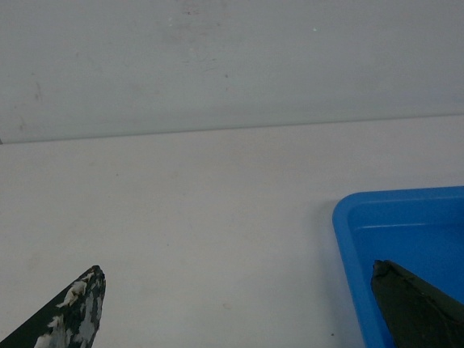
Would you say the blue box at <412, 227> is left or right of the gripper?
right

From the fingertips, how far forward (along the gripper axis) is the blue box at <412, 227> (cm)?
18.7 centimetres

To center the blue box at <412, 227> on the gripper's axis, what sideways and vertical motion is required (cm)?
19.0 centimetres right, 11.2 centimetres down

